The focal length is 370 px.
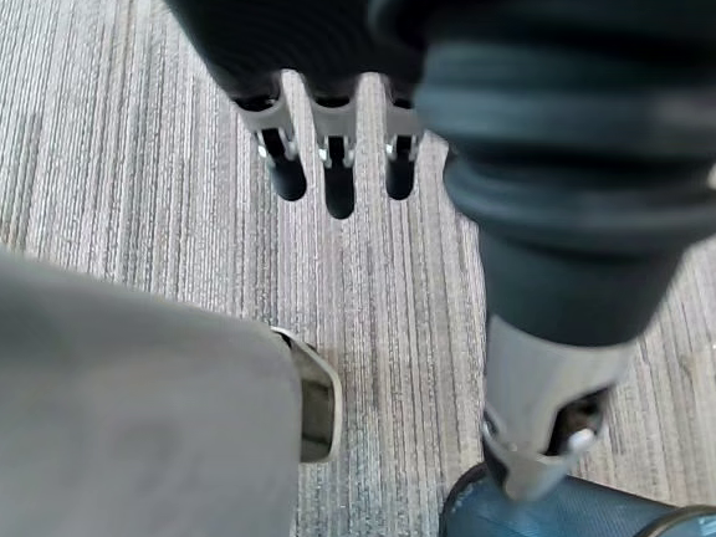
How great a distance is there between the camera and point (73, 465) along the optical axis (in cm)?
10.9

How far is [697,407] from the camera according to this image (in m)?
0.53

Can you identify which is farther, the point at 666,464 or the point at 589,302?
the point at 666,464

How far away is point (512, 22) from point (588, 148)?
0.057 feet

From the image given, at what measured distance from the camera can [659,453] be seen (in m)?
0.50

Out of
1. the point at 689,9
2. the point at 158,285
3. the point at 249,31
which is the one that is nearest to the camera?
the point at 689,9

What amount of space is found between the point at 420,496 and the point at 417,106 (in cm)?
46.0

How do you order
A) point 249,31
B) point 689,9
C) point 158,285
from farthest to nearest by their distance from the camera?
point 158,285 → point 249,31 → point 689,9

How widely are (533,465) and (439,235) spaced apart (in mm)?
432

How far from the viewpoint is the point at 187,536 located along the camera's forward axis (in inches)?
5.24

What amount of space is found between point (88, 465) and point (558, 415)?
0.13m

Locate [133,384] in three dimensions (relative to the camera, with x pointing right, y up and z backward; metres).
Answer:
(-0.074, -0.039, -0.128)

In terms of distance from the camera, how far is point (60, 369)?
0.11 meters

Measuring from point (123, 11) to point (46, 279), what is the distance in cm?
50.5

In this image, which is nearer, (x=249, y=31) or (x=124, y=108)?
(x=249, y=31)

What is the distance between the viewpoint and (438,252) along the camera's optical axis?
49.1 centimetres

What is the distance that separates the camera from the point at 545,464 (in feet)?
0.26

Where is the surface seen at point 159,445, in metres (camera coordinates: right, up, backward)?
(-0.067, -0.060, -0.131)

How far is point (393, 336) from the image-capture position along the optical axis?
17.72 inches

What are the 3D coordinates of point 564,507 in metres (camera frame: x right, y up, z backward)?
(0.176, -0.204, -0.307)

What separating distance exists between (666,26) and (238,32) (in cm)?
6.5

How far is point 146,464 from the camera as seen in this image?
126 millimetres

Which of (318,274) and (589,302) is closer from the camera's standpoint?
(589,302)
